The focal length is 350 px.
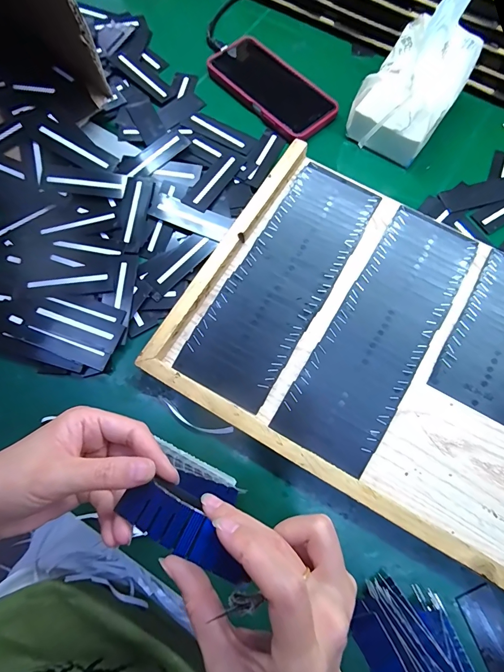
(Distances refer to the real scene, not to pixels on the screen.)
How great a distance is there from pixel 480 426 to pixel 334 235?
0.234 meters

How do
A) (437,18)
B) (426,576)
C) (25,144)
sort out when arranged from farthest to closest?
(25,144) → (437,18) → (426,576)

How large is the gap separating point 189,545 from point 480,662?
260 mm

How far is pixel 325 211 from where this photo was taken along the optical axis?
0.376 meters

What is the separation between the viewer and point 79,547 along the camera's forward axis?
379 millimetres

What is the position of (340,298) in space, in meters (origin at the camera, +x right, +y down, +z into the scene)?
(0.089, -0.037, 0.345)

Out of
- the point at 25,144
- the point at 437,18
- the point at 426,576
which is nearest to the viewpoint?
the point at 426,576

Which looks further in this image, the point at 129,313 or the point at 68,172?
the point at 68,172

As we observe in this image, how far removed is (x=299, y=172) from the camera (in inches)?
15.64

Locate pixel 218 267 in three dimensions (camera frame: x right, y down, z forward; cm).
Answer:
(-3.2, -6.7, 34.7)

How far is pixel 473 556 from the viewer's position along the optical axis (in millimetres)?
256

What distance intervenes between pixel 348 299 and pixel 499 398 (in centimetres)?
16.8

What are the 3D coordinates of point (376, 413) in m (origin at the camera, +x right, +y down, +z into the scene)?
(0.114, 0.071, 0.306)

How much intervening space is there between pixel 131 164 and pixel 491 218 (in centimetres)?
41.6

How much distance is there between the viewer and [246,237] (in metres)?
0.375

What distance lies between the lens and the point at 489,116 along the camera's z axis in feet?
1.466

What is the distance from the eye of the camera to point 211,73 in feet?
1.547

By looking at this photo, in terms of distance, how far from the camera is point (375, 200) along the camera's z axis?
384mm

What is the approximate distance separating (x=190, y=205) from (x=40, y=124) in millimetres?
185

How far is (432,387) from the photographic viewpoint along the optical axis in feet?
1.046

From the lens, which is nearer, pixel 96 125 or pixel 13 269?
pixel 13 269

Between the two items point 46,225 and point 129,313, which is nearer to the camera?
point 129,313

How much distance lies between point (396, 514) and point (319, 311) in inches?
7.54
